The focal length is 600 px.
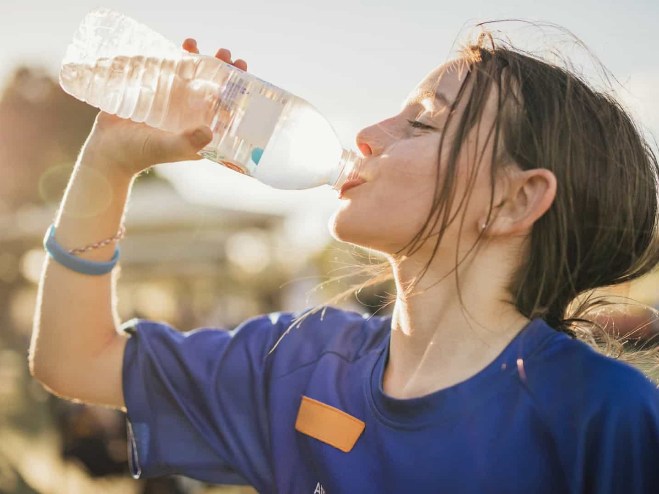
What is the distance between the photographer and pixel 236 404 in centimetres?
161

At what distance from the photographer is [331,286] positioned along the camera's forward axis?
5486mm

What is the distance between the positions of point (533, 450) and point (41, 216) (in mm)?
11365

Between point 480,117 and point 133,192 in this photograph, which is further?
point 133,192

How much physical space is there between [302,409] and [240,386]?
21 cm

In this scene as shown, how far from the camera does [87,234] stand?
159 cm

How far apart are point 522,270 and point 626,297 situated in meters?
0.48

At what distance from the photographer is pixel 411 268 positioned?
1570 mm

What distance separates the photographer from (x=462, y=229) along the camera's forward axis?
1475mm

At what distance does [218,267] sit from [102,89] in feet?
26.1

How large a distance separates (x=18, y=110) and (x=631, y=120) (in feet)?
82.6

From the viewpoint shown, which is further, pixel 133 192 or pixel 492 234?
pixel 133 192

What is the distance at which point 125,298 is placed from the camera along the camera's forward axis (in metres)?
10.5

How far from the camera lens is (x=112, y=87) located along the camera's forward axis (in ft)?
6.71

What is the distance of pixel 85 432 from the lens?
5.06 meters

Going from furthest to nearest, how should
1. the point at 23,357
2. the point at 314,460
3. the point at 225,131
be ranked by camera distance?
the point at 23,357
the point at 225,131
the point at 314,460

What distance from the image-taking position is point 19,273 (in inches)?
814

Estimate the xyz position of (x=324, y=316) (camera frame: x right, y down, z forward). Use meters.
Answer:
(-0.02, 0.20, 1.74)

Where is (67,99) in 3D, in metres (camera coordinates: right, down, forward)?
(-10.16, -5.71, 23.05)

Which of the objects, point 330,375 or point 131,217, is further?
point 131,217

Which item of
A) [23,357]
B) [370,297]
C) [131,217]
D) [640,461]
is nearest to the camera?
[640,461]

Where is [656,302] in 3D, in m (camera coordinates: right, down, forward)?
(6.59, 1.11, 12.27)

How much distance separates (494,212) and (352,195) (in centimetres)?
35
